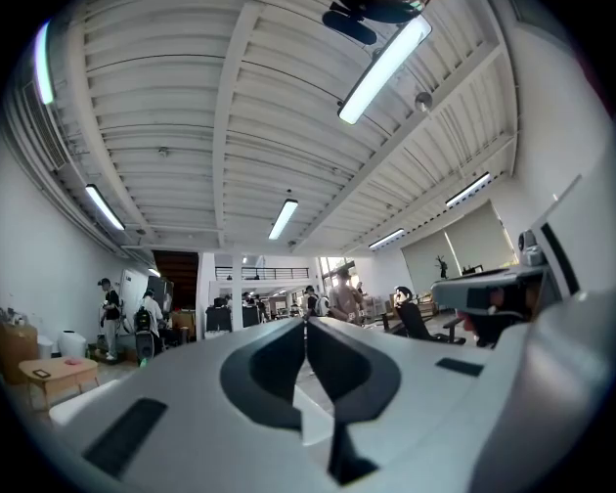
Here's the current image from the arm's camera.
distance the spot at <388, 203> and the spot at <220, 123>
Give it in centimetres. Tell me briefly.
The 3D distance between the spot at <388, 203> and the spot at <220, 123> comes to 314.9cm.
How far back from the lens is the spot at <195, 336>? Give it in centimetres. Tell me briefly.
The range from the camera to the spot at <195, 336> is 231.0cm.
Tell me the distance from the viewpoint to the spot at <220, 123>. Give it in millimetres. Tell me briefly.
The spot at <220, 123> is at a depth of 992mm.
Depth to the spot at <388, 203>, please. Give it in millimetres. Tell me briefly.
From where the picture was taken, the spot at <388, 203> is about 2858mm away.
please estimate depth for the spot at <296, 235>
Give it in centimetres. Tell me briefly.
The distance from the camera to the spot at <296, 235> is 359.0cm.
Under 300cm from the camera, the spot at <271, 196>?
Yes.
